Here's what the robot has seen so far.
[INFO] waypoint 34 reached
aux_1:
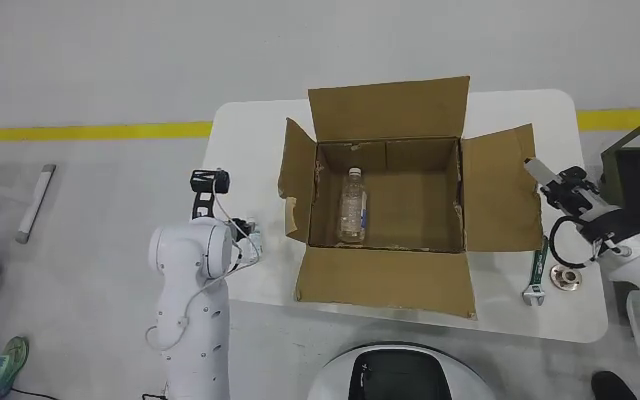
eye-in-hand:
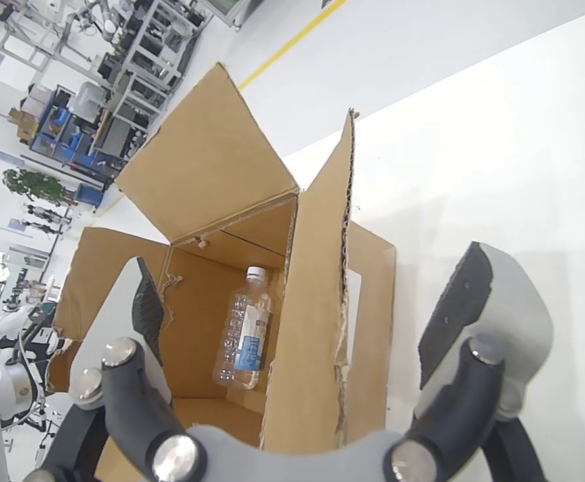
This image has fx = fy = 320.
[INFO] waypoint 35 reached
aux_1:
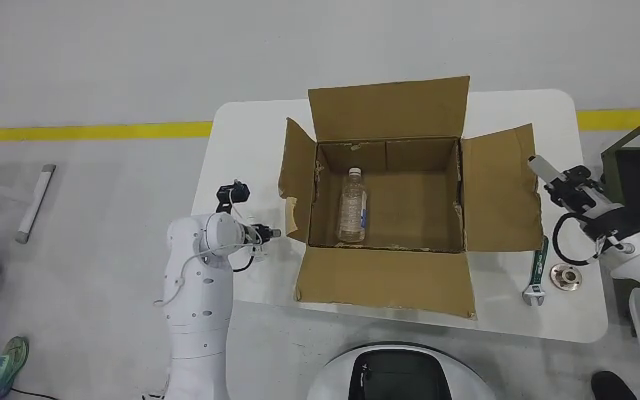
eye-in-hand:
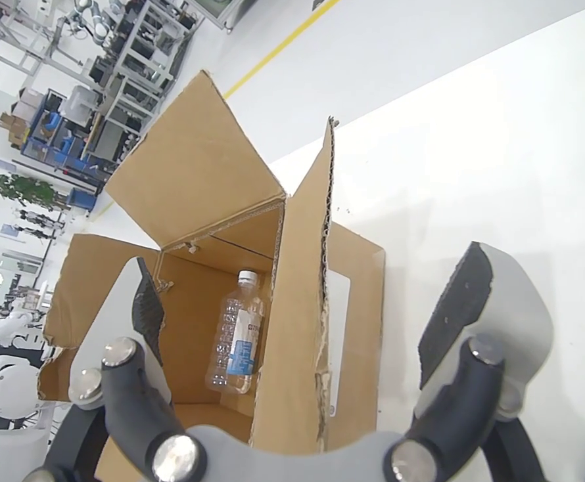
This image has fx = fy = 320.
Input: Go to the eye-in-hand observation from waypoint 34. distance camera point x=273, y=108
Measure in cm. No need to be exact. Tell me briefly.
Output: Estimated at 216 centimetres.
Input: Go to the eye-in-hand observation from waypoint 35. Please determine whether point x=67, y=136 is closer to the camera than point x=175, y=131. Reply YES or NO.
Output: NO
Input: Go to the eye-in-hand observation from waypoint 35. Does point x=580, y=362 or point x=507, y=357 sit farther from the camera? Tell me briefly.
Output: Probably point x=580, y=362.
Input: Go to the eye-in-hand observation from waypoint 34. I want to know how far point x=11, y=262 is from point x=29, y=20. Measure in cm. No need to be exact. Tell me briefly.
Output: 402 centimetres or so.
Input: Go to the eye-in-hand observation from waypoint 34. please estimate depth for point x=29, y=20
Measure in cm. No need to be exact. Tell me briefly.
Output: About 458 centimetres from the camera.
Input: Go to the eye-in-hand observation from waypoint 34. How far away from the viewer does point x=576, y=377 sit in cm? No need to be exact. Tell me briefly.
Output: 21 centimetres, roughly.
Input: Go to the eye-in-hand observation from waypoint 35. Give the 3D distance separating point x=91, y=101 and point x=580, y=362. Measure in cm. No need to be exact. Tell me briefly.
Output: ~609 centimetres
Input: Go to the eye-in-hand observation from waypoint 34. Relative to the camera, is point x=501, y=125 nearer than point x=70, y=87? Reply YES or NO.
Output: YES
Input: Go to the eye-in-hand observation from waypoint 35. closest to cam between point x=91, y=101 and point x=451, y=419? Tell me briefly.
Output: Going with point x=451, y=419.
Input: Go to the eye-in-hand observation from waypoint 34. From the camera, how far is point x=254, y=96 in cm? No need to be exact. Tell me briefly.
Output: Roughly 247 centimetres from the viewpoint.
